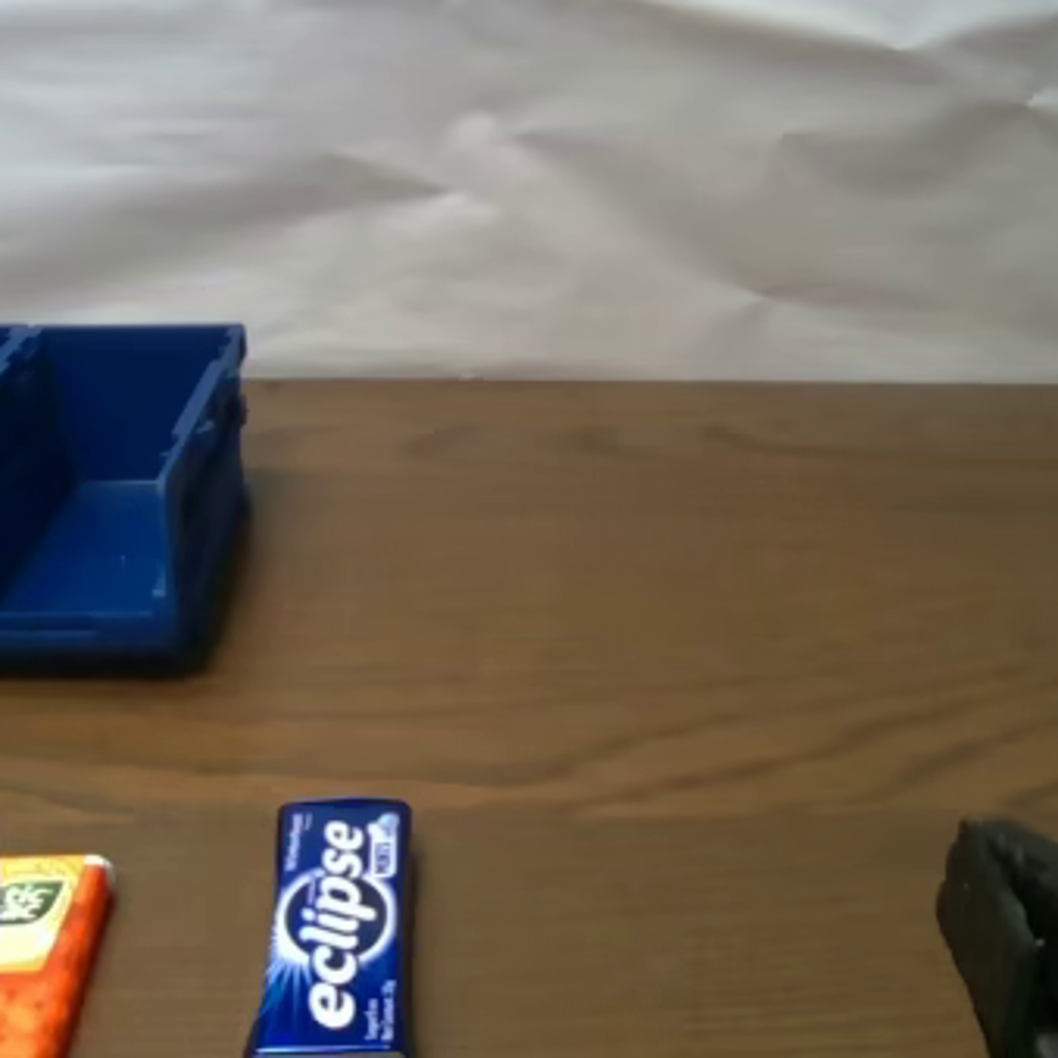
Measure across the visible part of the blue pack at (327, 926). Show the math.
True size ≈ 3.5 cm
Endpoints: (273, 926), (407, 926)
Apparent size = 407 − 273 = 134 px
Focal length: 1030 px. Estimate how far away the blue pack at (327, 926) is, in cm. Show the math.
Distance from the camera = focal length × true size ÷ apparent size = 1030 × 3.5 ÷ 134 = 26.9 cm
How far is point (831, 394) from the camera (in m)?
0.623
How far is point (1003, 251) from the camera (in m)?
0.587
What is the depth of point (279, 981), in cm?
25.0
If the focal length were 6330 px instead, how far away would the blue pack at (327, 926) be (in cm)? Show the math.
Distance from the camera = focal length × true size ÷ apparent size = 6330 × 3.5 ÷ 134 = 165.3 cm
